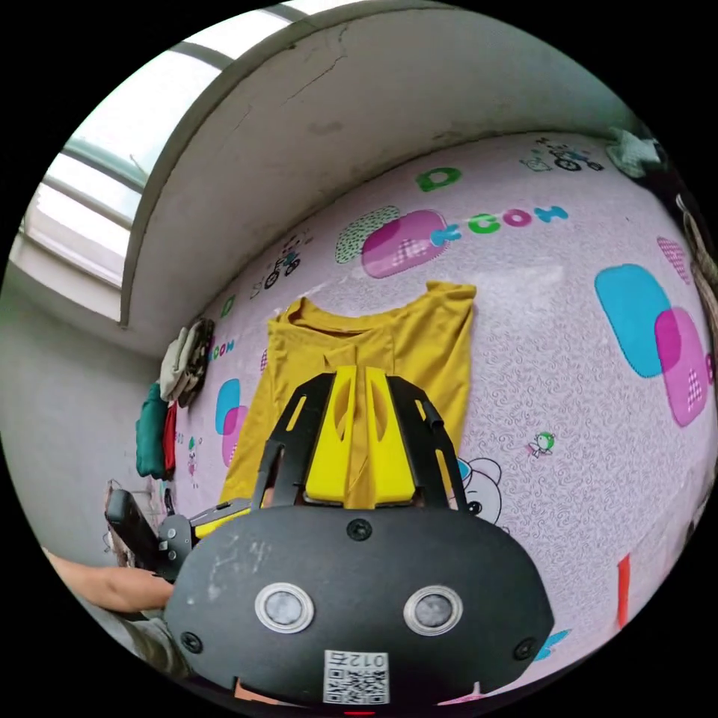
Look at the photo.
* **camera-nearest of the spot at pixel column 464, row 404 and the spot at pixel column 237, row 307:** The spot at pixel column 464, row 404
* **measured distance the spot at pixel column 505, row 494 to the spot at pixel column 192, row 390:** 31.6 in
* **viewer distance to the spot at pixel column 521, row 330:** 6.6 in
